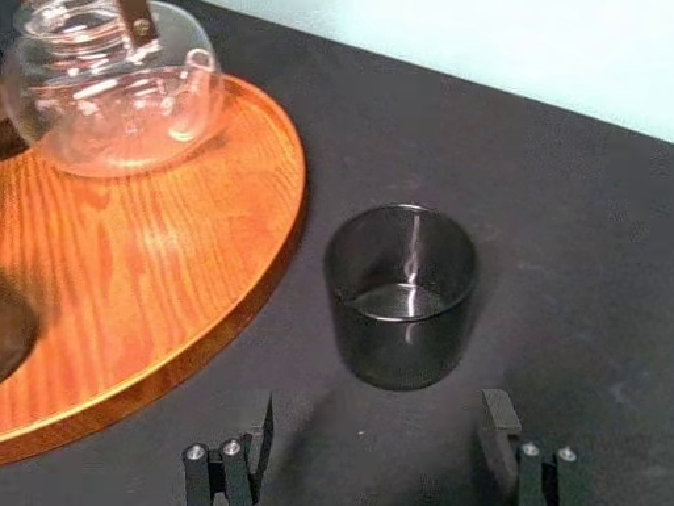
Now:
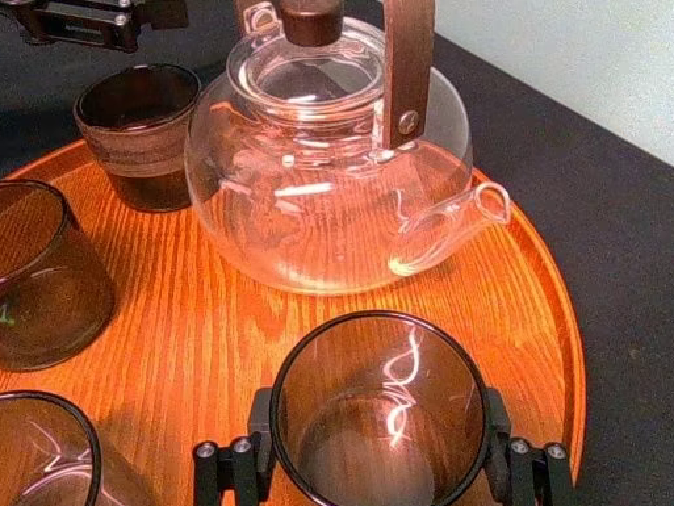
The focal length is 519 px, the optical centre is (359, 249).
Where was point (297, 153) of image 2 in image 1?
[81, 66]
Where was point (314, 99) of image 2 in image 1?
[83, 28]
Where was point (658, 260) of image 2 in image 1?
[366, 107]
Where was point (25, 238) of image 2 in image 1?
out of view
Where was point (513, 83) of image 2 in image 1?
[270, 25]
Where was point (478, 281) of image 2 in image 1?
[245, 144]
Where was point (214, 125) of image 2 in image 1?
[19, 66]
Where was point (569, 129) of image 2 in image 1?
[310, 46]
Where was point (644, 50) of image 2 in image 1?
out of view
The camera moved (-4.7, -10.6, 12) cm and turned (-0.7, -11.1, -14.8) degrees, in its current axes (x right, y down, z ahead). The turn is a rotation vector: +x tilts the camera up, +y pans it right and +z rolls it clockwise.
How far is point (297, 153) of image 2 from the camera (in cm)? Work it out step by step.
Match in image 1: (81, 66)
Lens distortion: small
With the camera's turn undone = (81, 66) rotated by (0.7, 11.1, 14.8) degrees = (249, 23)
Parallax in y = 23 - 153 = -130 px
Pixels from centre = 23 - 249 = -226 px
Depth = (focal length * move down - pixels from centre * move ahead) / parallax = (519 * (-10.6) - (-226) * 12) / (-130) = (-5501.4 - (-2712)) / (-130) = -2789.4 / (-130) = 21.5 cm
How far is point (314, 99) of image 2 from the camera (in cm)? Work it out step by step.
Match in image 1: (83, 28)
Lens distortion: small
With the camera's turn undone = (83, 28) rotated by (0.7, 11.1, 14.8) degrees = (259, -11)
Parallax in y = -11 - 99 = -110 px
Pixels from centre = -11 - 249 = -260 px
Depth = (focal length * move down - pixels from centre * move ahead) / parallax = (519 * (-10.6) - (-260) * 12) / (-110) = (-5501.4 - (-3120)) / (-110) = -2381.4 / (-110) = 21.6 cm
